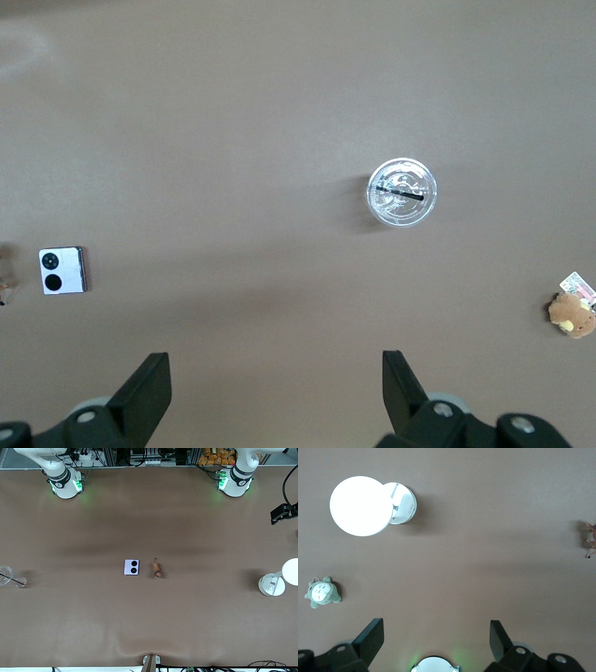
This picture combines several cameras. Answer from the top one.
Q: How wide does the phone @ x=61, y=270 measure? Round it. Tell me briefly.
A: Maybe 8 cm.
